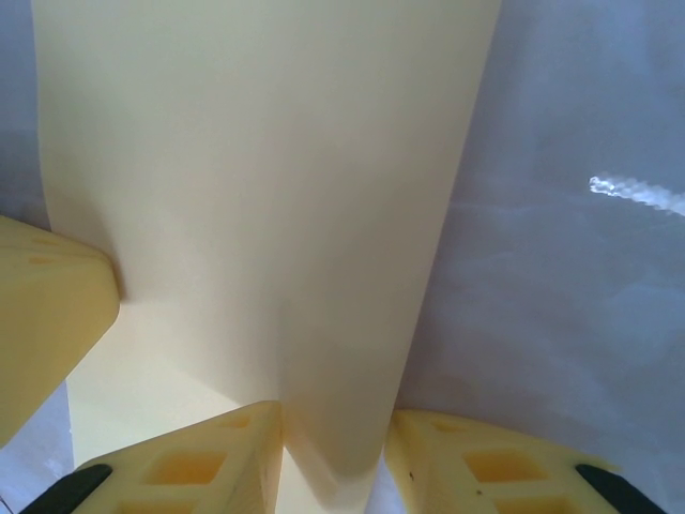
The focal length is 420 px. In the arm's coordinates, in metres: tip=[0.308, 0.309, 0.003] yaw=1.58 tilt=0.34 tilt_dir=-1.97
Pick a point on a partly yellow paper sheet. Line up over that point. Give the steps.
Partly yellow paper sheet: at (255, 154)
Going straight down, the gripper lands at: (345, 420)
Offset right in the picture ~ -0.015 m
Offset up in the picture ~ 0.057 m
Picture right, in the arm's axes = (cos(yaw), sin(yaw)) = (cos(1.58), sin(1.58)) = (-0.009, 1.000)
Picture up, in the arm's axes = (-sin(yaw), cos(yaw)) = (-1.000, -0.009)
Move = offset right * picture right + offset up * picture up = -0.015 * (-0.009, 1.000) + 0.057 * (-1.000, -0.009) = (-0.057, -0.016) m
New position = tip + move = (0.308, 0.309) + (-0.057, -0.016) = (0.251, 0.293) m
Length of the move = sqrt((-0.057)**2 + (-0.016)**2) = 0.059 m
Lined up already (within 0.02 m)? 0.059 >= 0.02, so no
